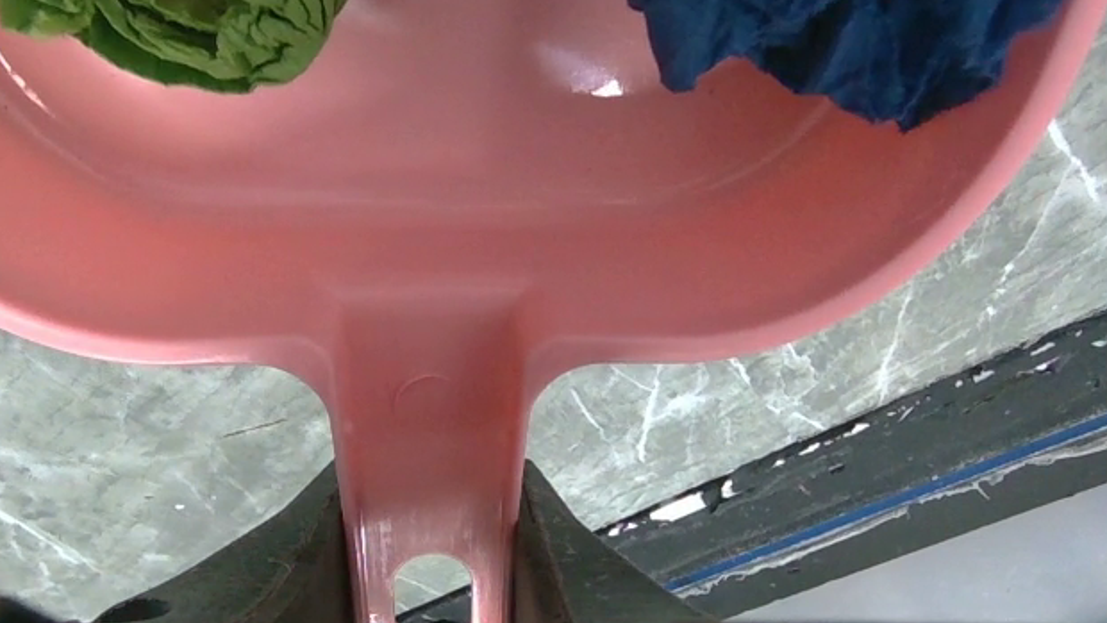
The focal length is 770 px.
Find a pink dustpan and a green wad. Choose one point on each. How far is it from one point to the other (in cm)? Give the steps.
Pink dustpan: pixel (436, 232), depth ≈ 11.5 cm
Green wad: pixel (184, 0), depth ≈ 8.6 cm
Offset in the image plane ≈ 3.4 cm
Depth offset = 11.5 - 8.6 = 2.9 cm
Straight-line distance = √(offset in the image plane² + depth offset²) = √(3.4² + 2.9²) = 4.5 cm
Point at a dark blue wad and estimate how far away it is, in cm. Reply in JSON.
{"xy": [863, 20], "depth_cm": 8.5}
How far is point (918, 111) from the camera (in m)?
0.090
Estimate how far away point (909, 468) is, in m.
0.265
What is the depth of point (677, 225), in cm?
11.4
